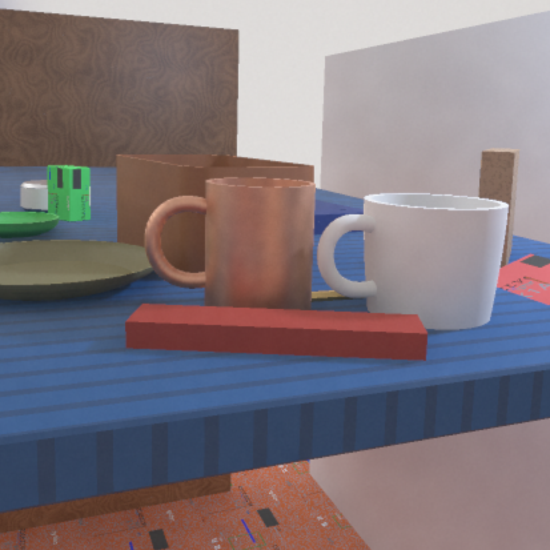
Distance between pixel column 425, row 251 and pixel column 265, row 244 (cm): 9.2
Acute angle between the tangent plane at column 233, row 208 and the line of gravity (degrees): 0
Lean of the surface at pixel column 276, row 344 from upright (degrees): 0
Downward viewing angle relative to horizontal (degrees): 13
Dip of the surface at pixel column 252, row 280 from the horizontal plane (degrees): 90
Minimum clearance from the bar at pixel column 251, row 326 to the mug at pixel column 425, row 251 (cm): 2.0
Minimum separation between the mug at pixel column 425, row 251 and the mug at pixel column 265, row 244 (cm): 0.7
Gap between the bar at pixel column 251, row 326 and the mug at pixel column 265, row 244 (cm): 1.4
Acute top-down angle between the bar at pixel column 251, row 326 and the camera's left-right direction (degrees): 3
